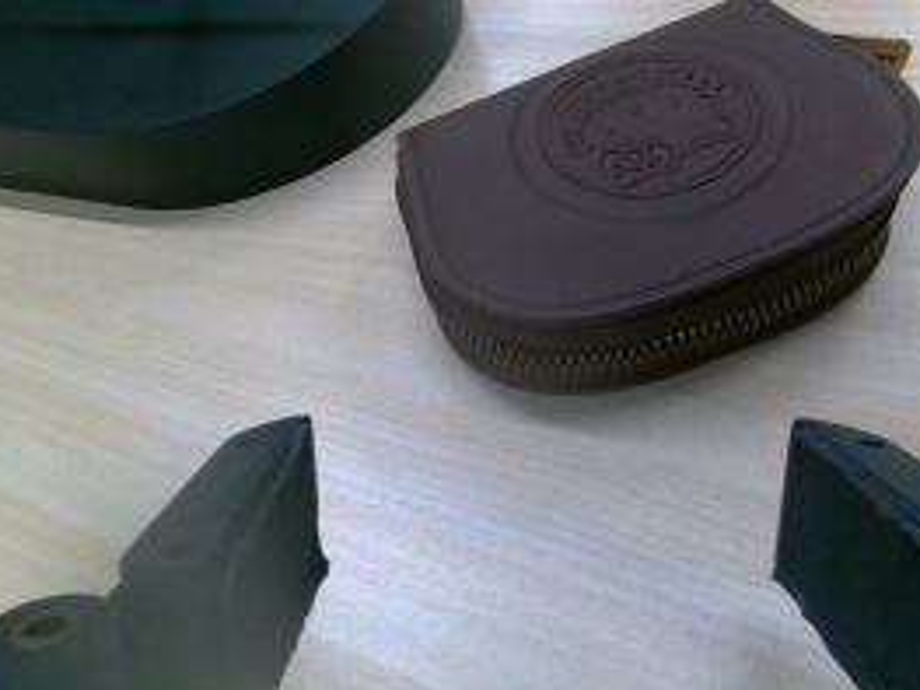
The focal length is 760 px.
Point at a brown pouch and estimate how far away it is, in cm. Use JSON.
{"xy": [648, 201], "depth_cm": 15.6}
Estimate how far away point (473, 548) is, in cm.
15.3
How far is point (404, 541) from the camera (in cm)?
15.7
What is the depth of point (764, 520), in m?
0.143
